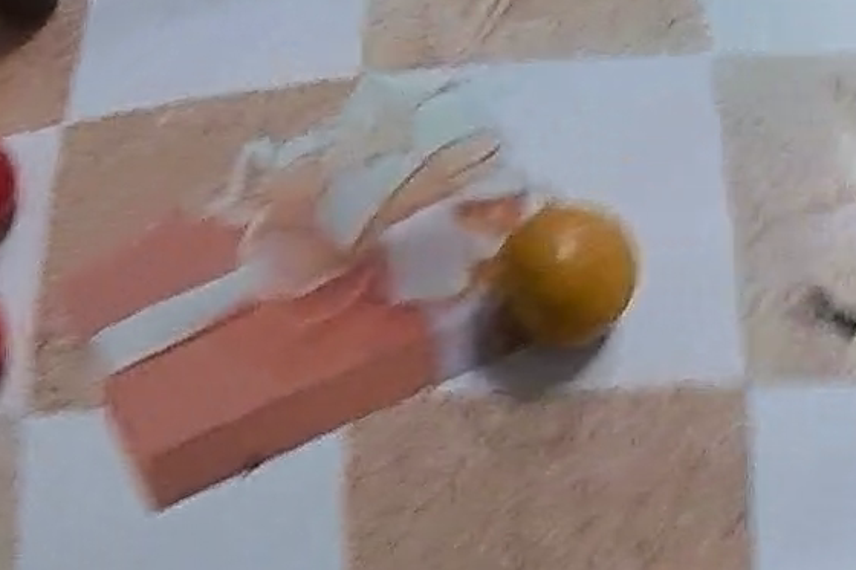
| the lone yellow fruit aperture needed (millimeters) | 24 |
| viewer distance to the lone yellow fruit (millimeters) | 139 |
